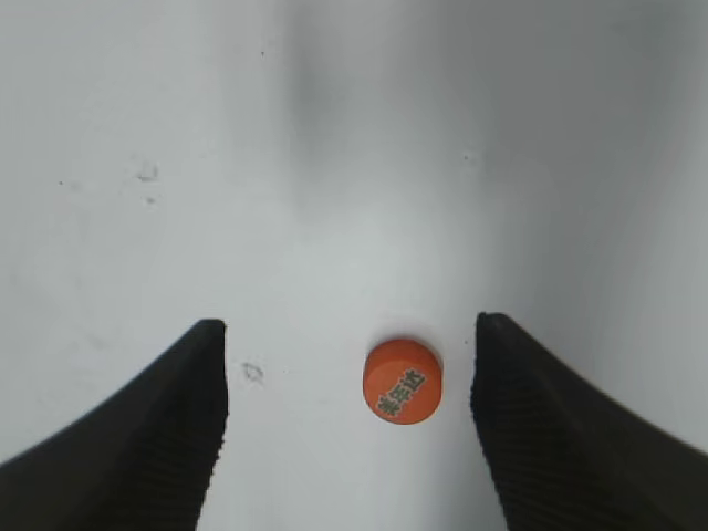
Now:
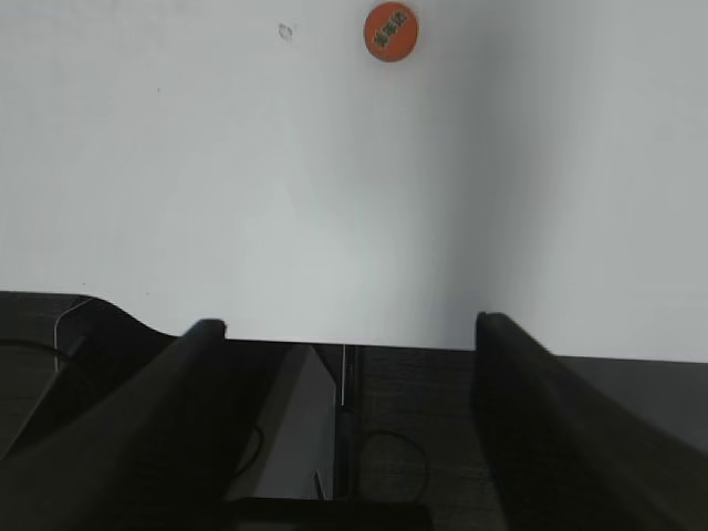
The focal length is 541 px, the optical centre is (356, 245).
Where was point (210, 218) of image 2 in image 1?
out of view
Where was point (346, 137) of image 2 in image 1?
[353, 495]
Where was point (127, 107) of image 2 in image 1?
hidden
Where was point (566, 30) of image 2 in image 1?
[669, 376]
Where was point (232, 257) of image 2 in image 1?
out of view
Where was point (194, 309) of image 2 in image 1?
out of view
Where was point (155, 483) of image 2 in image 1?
on the gripper
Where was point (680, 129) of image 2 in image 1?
out of view
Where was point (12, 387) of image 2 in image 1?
hidden
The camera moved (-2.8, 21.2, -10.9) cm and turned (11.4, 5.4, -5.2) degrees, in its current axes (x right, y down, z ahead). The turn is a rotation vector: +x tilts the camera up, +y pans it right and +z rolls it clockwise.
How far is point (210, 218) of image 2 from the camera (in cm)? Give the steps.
Match in image 1: out of view, so can't triangulate
Depth ≈ 32.7 cm
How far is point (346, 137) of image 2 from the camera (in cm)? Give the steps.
Match in image 1: (353, 495)
Lens distortion: small
Corrected for the turn = (353, 495) rotated by (-11.4, -5.4, 5.2) degrees = (267, 639)
Shift in y = 639 − 137 = 502 px
Pixels from centre = 639 − 245 = 394 px
Depth = (focal length × move down − pixels from centre × move ahead) / shift = (541 × 21.2 − 394 × (-10.9)) / 502 = (11469.2 − (-4294.6)) / 502 = 15763.8 / 502 = 31.4 cm
